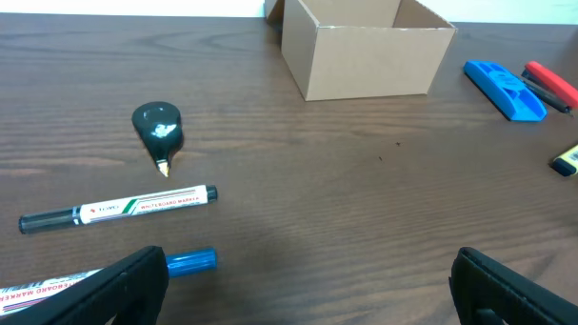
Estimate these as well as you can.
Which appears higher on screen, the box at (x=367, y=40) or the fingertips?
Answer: the box at (x=367, y=40)
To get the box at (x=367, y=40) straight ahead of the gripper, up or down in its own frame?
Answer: up
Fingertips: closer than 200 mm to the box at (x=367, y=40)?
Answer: no
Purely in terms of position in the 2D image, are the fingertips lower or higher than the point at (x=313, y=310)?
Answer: higher
